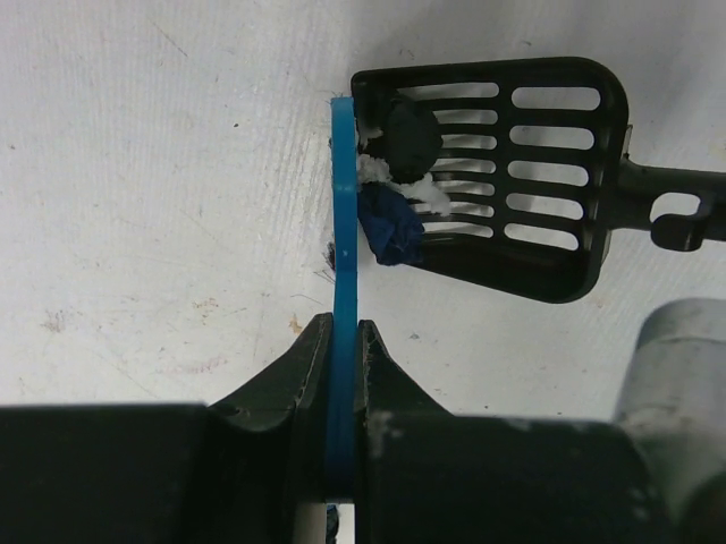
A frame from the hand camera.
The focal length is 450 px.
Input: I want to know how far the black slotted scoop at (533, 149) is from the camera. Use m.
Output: 0.193 m
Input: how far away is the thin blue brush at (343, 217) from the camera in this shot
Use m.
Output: 0.134 m
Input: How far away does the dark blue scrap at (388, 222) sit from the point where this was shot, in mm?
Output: 209 mm
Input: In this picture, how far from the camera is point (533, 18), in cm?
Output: 19.3 cm
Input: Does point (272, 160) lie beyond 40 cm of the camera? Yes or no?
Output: no
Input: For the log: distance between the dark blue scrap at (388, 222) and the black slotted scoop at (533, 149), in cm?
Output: 7.1 cm
